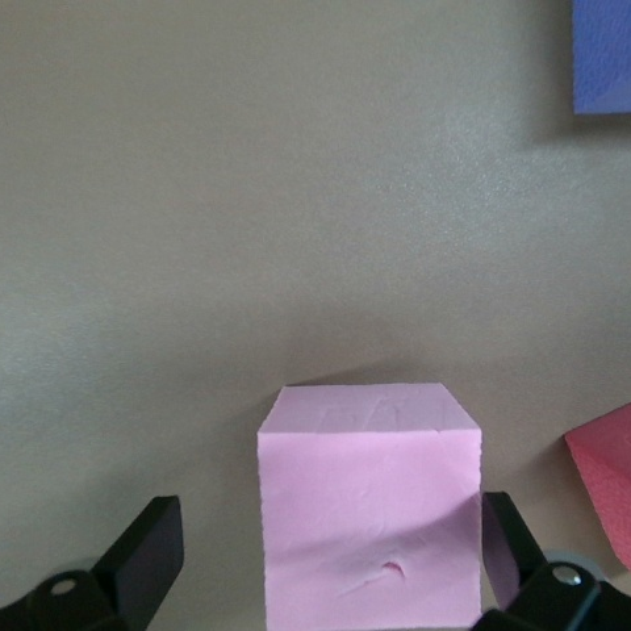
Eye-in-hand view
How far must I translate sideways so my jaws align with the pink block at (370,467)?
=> Right 0.012 m
